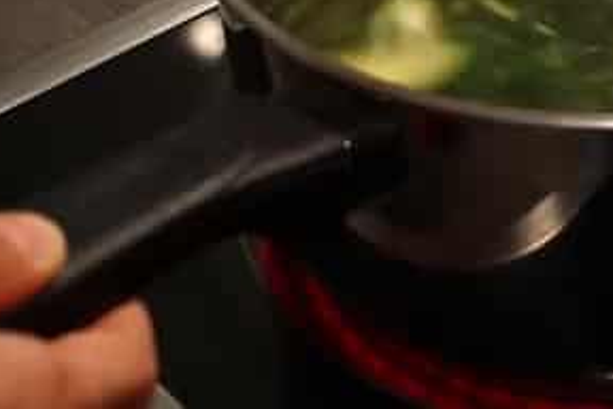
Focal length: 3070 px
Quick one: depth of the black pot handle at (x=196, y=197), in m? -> 0.614
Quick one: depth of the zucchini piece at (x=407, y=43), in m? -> 0.749
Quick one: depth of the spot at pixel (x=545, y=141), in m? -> 0.619
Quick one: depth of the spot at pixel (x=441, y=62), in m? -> 0.739
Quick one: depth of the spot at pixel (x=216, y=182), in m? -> 0.617
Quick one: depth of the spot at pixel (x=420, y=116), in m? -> 0.621
